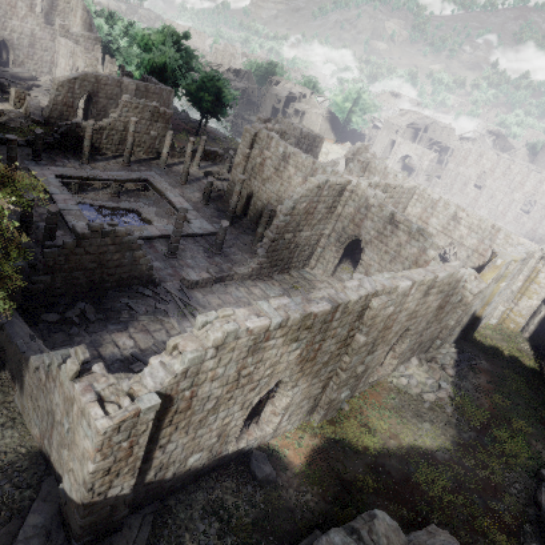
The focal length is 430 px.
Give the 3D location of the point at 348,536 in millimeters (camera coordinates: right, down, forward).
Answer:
(2130, 7436, 12309)

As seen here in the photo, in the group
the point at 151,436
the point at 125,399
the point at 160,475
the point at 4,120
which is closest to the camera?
the point at 125,399

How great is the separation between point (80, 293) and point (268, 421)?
10.1 metres

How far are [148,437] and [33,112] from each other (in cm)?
4325

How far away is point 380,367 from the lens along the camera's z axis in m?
21.3

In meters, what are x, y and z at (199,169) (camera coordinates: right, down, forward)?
(-7.16, -10.00, 41.00)

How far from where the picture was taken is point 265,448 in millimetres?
16113

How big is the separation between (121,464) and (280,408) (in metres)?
6.64

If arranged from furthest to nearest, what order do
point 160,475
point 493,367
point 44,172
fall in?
1. point 44,172
2. point 493,367
3. point 160,475

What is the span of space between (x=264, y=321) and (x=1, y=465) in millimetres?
9315

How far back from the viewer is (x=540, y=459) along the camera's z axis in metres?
19.6

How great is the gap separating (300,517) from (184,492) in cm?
384

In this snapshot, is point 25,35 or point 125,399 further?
point 25,35

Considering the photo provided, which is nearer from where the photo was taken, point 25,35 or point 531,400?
point 531,400

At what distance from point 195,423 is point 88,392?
348 cm

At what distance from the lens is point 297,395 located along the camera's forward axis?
15522mm

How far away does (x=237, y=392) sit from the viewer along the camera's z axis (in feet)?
40.5

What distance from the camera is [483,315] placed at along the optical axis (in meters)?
26.9

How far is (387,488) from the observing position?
16047 millimetres

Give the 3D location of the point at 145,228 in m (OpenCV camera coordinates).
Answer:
(-8.04, -2.81, 26.80)

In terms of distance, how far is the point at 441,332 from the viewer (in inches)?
939

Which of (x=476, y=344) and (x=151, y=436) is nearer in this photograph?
(x=151, y=436)

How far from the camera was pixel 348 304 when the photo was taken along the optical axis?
45.4ft
